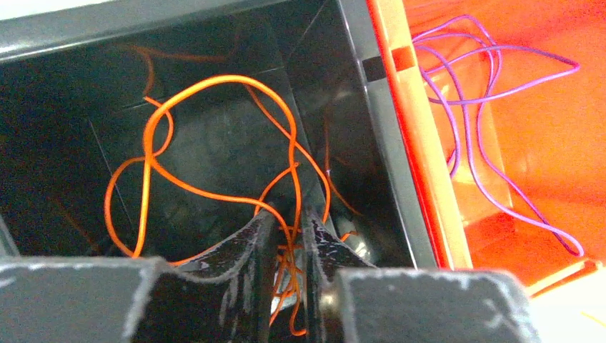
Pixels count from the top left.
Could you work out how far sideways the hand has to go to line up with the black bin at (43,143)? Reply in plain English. The left/right displacement of the black bin at (43,143) relative to the tool tip is 3.1 inches to the left.
